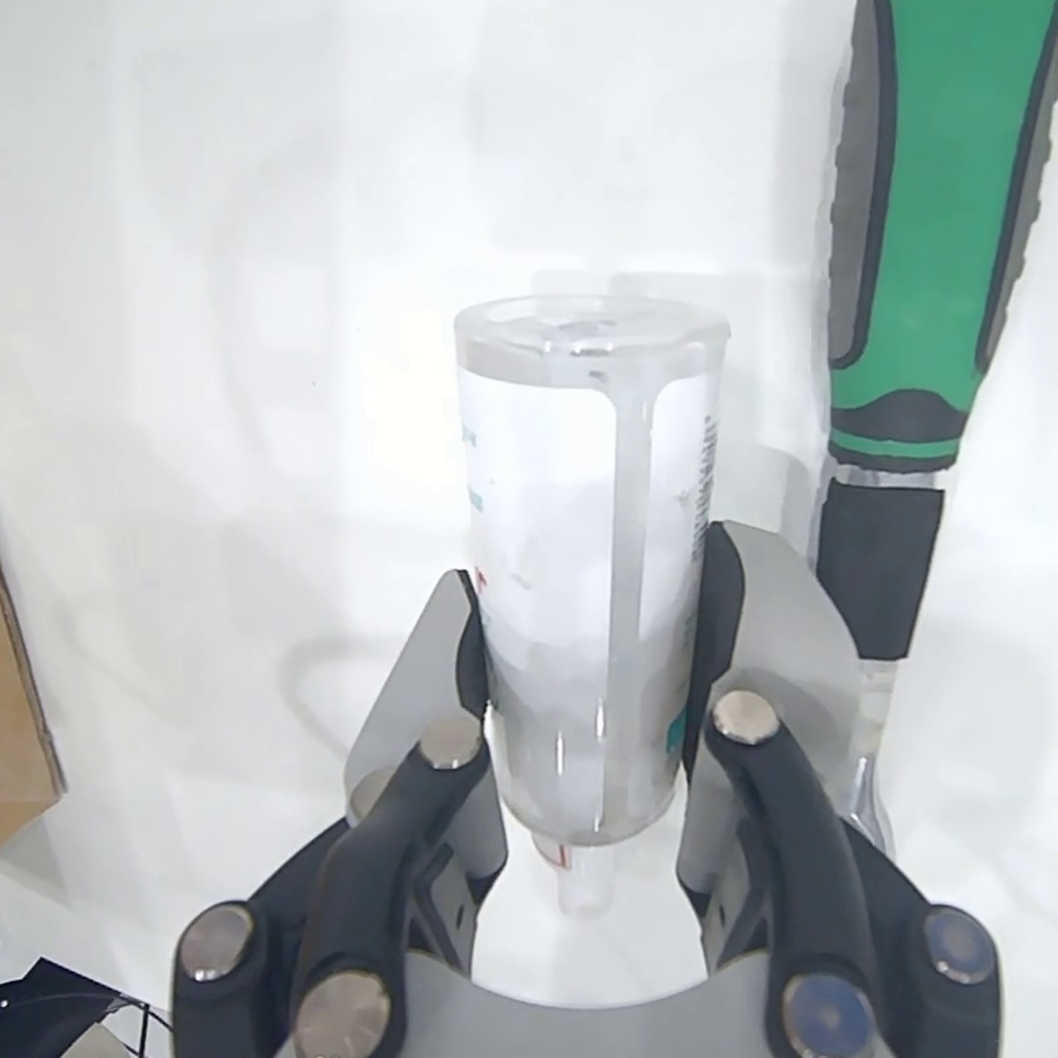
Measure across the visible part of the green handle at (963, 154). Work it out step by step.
True size ≈ 2.8 cm
Edges: (841, 137), (1041, 165)
Size in pixels = √((1041 - 841)² + (165 - 137)²) = 202 px
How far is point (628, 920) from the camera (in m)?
0.195
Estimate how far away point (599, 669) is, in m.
0.101
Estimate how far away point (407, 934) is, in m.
0.068
